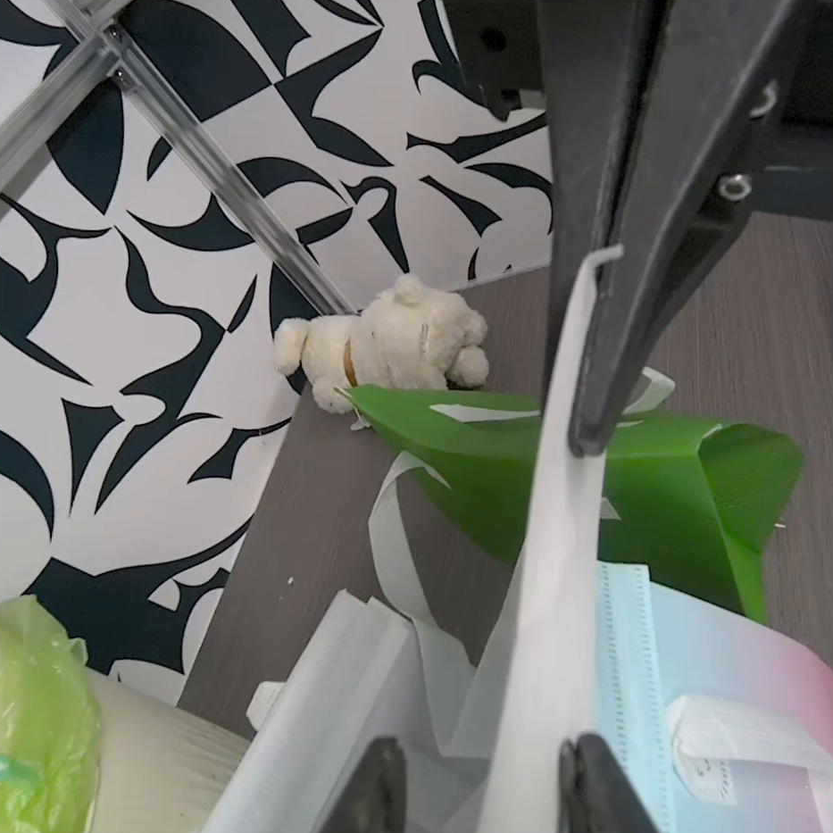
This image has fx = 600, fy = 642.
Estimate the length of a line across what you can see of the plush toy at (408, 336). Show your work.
Real size ≈ 24.9 cm
Opposite edges: (273, 362), (485, 323)
Apparent size = √((485 - 273)² + (362 - 323)²) = 216 px
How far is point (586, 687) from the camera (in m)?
0.094
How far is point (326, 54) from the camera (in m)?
0.682
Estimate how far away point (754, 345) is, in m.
0.553
